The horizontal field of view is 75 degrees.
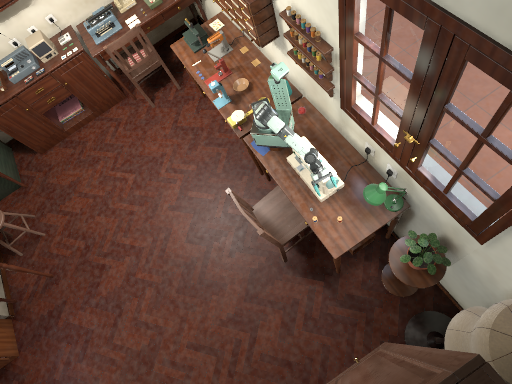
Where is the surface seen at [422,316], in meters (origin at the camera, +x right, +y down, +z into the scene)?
(1.229, 0.919, 2.482)

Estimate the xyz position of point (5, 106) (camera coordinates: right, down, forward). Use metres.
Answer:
(-2.578, -0.880, 3.462)

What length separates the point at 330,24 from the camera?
166.1 cm

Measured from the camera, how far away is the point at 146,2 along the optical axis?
3464 mm

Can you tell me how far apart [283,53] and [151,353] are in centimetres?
267.0

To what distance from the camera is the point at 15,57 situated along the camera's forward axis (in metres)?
3.413

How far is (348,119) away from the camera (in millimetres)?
2174

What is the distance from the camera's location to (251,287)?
9.478 feet

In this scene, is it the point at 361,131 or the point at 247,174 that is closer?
the point at 361,131

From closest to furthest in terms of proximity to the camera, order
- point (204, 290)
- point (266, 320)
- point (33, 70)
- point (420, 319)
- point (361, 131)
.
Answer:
point (361, 131)
point (420, 319)
point (266, 320)
point (204, 290)
point (33, 70)

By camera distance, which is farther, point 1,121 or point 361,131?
point 1,121

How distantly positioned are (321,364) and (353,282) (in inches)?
26.19

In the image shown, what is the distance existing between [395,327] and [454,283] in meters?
0.550

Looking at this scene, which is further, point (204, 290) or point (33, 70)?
point (33, 70)

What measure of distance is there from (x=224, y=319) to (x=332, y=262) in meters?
1.028

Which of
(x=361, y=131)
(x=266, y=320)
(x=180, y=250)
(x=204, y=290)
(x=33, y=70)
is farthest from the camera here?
(x=33, y=70)

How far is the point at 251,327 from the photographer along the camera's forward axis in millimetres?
2762

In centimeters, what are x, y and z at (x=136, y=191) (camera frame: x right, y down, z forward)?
(-126.8, -0.5, 357.0)

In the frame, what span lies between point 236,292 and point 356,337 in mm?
1022

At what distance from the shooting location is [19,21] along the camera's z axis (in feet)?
11.174

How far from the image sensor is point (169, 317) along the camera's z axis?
2.957 m

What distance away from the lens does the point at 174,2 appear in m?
3.443

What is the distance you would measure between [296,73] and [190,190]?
5.205 ft
